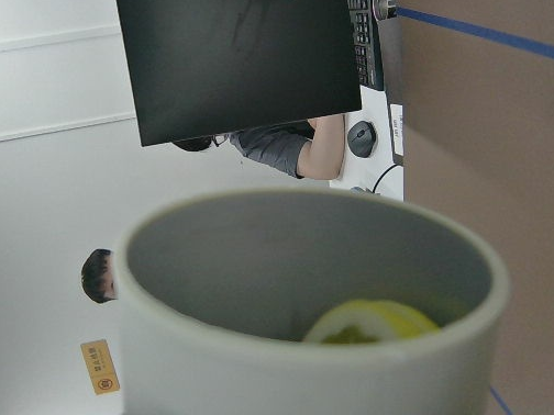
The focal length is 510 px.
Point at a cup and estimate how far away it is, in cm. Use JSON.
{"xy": [228, 275], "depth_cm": 15.1}
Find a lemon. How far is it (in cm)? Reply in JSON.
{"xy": [357, 321], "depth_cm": 14.2}
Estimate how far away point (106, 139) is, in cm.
257.9
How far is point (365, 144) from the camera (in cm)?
107.5
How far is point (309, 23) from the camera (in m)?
0.706
